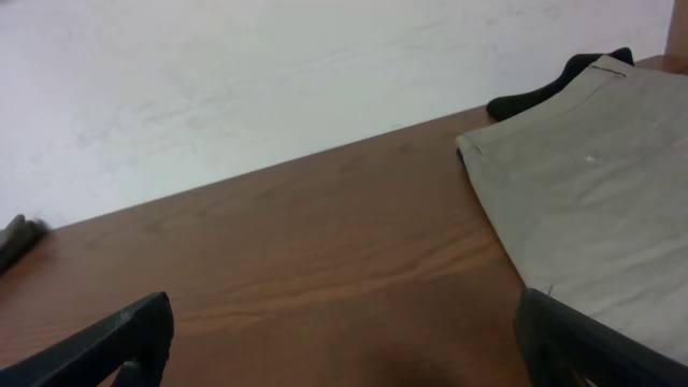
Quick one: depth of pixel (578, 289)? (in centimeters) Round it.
About 25 cm

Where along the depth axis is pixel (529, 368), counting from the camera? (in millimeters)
About 88 mm

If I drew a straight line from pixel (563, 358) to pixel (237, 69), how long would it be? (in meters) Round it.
About 0.55 m

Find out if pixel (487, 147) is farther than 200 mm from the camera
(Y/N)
Y

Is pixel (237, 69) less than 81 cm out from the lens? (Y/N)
Y

